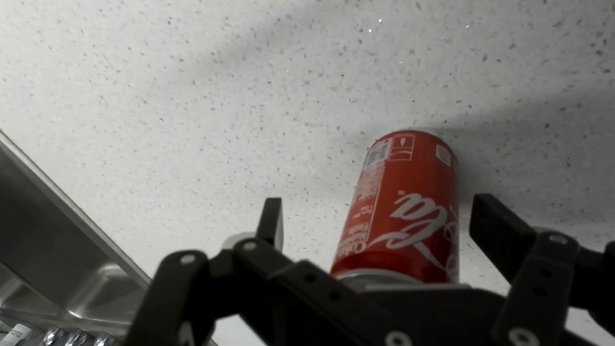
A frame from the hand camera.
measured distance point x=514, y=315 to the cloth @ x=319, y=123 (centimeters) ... no cloth visible
pixel of the countertop ... x=192, y=120
